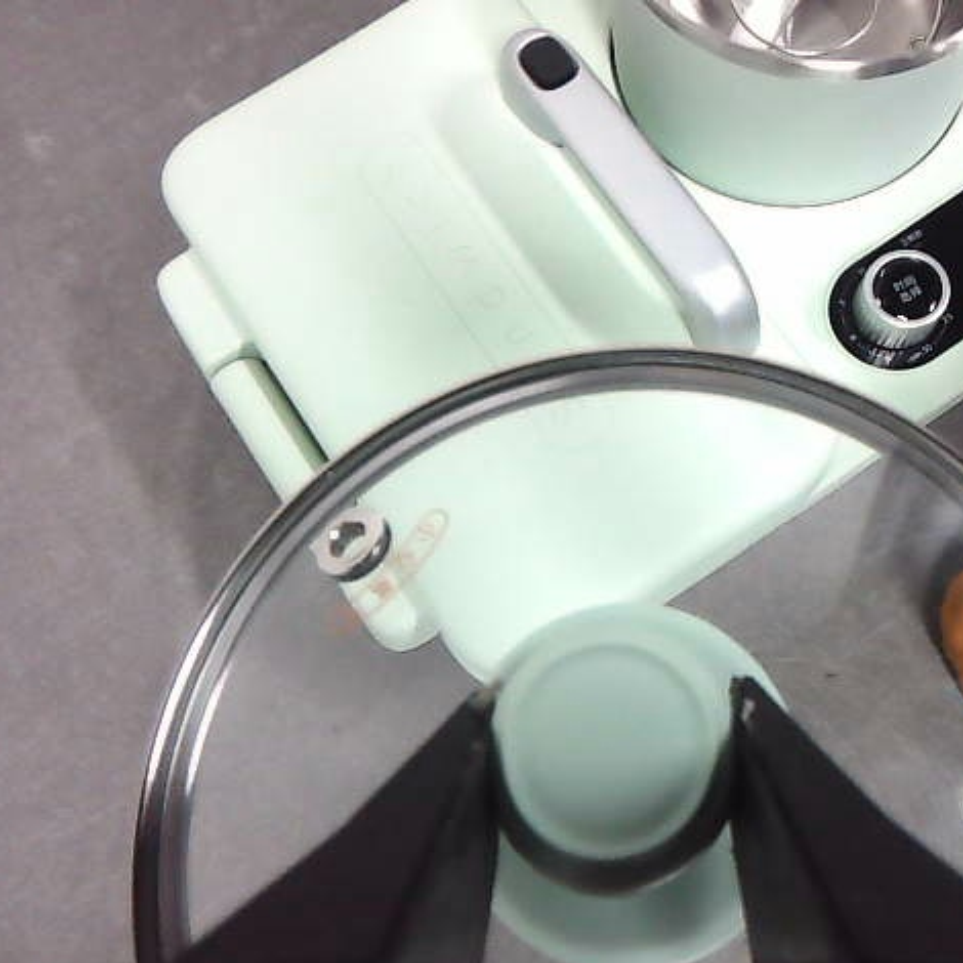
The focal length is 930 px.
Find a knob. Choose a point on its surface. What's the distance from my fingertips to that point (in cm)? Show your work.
Where the fingertips would meet: pixel (621, 716), depth ≈ 12.3 cm
Knob: pixel (900, 302), depth ≈ 35.2 cm
Ahead = object depth - fingertip depth = 35.2 - 12.3 = 22.9 cm
Right of the fingertips ≈ 10.7 cm
Down from the fingertips ≈ -10.2 cm
Straight-line distance = √(ahead² + right² + down²) = √(22.9² + 10.7² + (-10.2)²) = 27.3 cm
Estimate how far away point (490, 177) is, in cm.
35.9
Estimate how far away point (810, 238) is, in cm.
38.0
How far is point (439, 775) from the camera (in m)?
0.096
